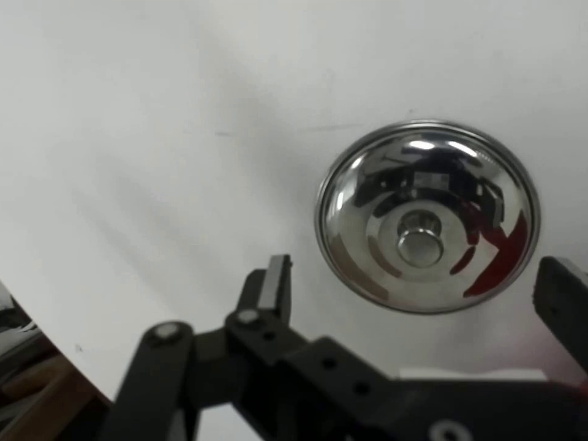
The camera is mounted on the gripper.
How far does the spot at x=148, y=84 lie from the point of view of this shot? Around 0.197 m.
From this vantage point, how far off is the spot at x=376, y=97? 0.171 m.
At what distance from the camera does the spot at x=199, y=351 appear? That's 0.107 m.
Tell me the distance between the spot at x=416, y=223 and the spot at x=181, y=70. Close to 0.116 m.
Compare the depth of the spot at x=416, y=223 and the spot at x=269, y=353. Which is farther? The spot at x=416, y=223 is the more distant one.
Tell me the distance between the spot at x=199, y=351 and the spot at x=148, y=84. I'd say 0.132 m.
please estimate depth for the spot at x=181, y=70 Around 0.190 m.
